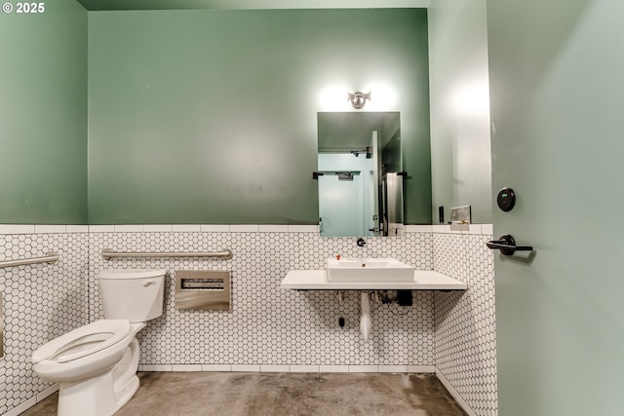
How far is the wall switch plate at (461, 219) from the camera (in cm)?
187.2
